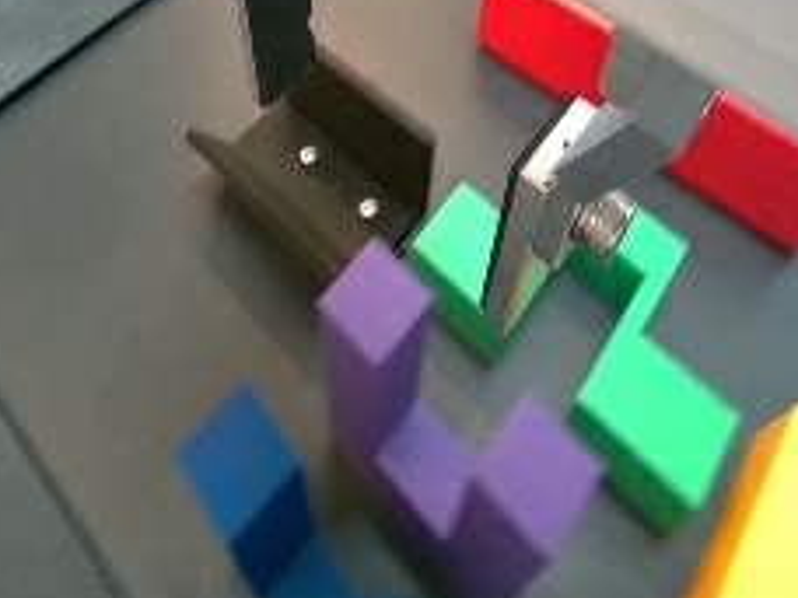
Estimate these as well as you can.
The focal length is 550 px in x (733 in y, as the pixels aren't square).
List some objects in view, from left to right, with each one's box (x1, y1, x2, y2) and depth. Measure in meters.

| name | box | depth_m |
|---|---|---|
| blue block | [178, 385, 315, 595] | 0.175 |
| black metal bracket | [189, 49, 434, 287] | 0.353 |
| purple block | [318, 241, 430, 472] | 0.198 |
| green block | [410, 182, 550, 364] | 0.295 |
| green block | [567, 210, 686, 332] | 0.295 |
| green block | [570, 332, 738, 532] | 0.250 |

